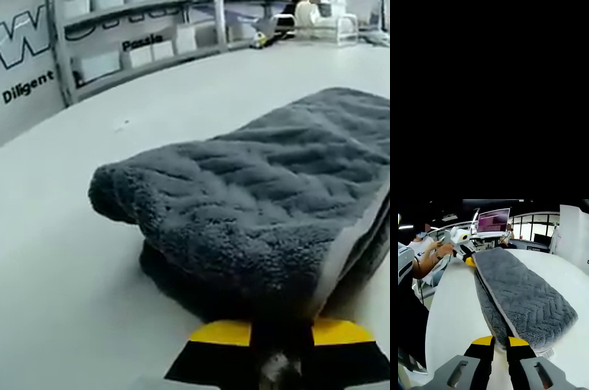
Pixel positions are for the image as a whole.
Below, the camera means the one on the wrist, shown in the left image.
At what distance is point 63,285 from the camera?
18.9cm

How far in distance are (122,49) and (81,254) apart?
280.0 cm

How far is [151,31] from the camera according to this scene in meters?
2.555

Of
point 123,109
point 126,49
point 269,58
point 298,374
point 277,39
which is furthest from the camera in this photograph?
point 126,49

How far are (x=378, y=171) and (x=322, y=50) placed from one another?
106.0cm

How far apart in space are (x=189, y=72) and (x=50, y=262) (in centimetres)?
79.6

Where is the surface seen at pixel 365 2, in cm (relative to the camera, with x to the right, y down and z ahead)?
(291.5, -386.0, 351.8)

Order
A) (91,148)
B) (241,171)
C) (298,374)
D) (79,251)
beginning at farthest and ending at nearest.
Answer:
(91,148) > (79,251) > (241,171) > (298,374)

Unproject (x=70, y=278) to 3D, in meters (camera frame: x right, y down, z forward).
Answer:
(-0.104, 0.063, 0.193)

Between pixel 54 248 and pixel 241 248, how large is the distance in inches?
8.00

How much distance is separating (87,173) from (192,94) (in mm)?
320

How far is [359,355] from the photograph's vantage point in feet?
0.204

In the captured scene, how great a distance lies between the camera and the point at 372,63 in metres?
0.640

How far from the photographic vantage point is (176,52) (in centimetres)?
247.0

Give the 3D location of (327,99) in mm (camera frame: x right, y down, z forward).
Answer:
(159, -122, 295)

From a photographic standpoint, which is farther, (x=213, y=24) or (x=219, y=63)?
(x=213, y=24)

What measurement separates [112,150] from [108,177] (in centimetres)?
24.7

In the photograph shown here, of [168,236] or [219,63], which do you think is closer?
[168,236]

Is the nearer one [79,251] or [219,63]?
[79,251]

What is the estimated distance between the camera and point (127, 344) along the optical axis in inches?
5.41

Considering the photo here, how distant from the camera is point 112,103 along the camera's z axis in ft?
2.350

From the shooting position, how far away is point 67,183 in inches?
13.39

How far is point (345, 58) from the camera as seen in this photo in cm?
74.3
